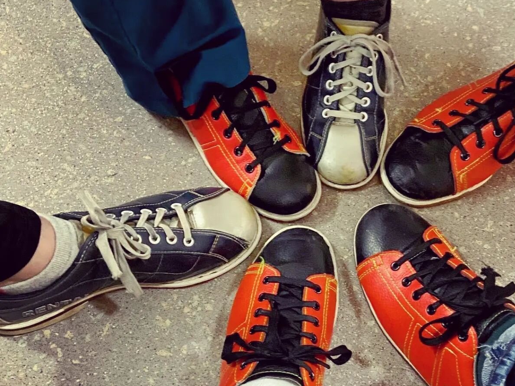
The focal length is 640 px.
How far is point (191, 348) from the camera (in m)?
0.653
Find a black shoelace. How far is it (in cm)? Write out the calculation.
Position in the image: (285, 331)
Edges: (223, 343), (344, 346)
Size in pixels = √((344 − 223)² + (346 − 343)²) = 121 px
Real size ≈ 11.8 cm
Depth = focal length × real size / size in pixels = 640 × 11.8 / 121 = 62.4 cm
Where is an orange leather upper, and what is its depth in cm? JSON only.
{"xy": [429, 357], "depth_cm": 62.0}
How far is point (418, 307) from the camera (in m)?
0.639
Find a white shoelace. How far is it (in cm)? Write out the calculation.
Position in the image: (128, 238)
Edges: (86, 230), (192, 236)
Size in pixels = √((192 − 86)² + (236 − 230)²) = 106 px
Real size ≈ 10.0 cm
Depth = focal length × real size / size in pixels = 640 × 10.0 / 106 = 60.4 cm
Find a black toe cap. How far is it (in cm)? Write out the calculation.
Position in the image: (298, 253)
Edges: (263, 247), (333, 258)
Size in pixels = √((333 − 263)² + (258 − 247)²) = 71 px
Real size ≈ 7.3 cm
Depth = focal length × real size / size in pixels = 640 × 7.3 / 71 = 65.8 cm
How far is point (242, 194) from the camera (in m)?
0.676
